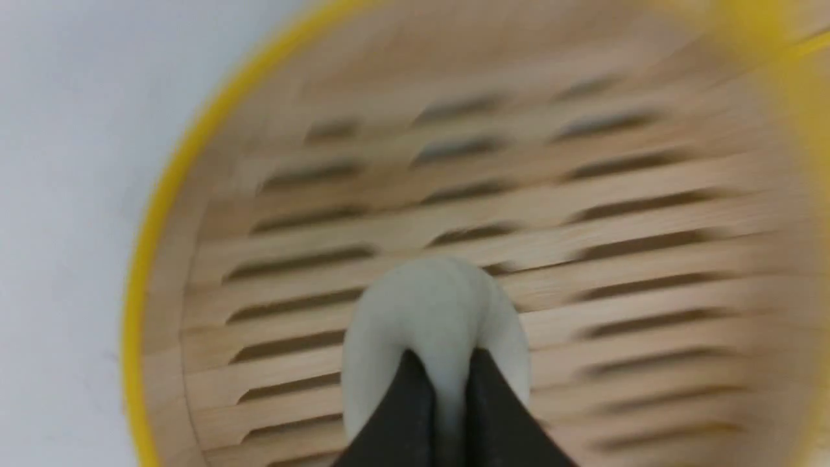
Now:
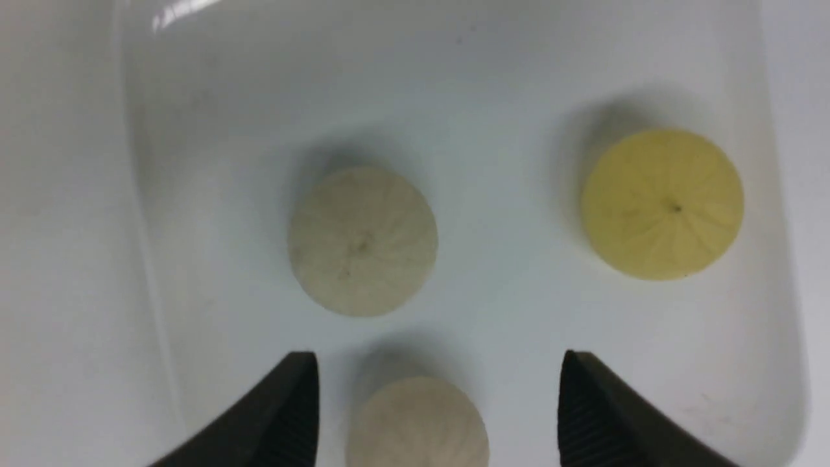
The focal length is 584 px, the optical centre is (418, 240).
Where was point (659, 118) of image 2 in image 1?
out of view
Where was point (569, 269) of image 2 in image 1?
out of view
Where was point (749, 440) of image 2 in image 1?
out of view
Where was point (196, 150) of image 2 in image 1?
out of view
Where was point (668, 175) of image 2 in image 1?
out of view
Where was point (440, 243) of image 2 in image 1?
out of view
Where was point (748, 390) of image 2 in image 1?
out of view
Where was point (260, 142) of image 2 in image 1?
out of view
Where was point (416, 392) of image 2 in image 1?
out of view
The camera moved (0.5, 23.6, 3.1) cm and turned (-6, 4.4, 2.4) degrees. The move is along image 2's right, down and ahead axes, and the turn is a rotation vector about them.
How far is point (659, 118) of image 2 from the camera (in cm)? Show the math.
Same point in image 1: out of view, so can't triangulate
Depth by eye ≈ 24.2 cm
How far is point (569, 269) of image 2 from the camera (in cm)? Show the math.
Same point in image 1: out of view, so can't triangulate
Depth by eye ≈ 24.1 cm
